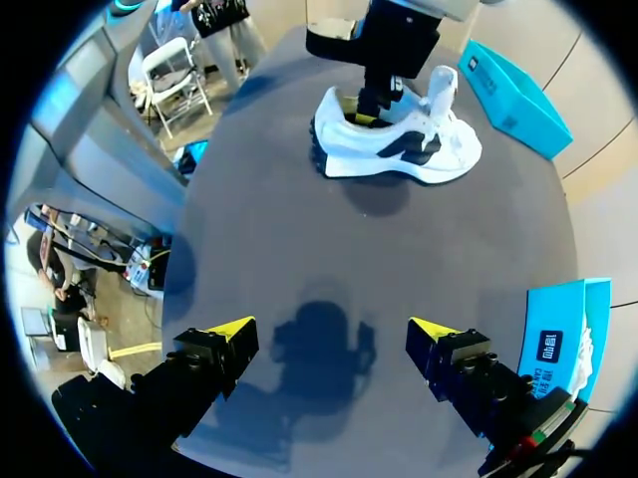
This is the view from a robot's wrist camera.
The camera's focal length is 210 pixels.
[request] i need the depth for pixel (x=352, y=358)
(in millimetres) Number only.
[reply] 244
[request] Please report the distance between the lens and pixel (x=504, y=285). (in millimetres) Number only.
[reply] 267
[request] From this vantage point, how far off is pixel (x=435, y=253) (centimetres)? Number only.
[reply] 27.9
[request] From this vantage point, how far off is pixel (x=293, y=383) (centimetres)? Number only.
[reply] 23.4
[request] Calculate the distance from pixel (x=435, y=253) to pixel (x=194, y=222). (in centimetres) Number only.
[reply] 37.4
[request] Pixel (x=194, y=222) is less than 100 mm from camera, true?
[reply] No.
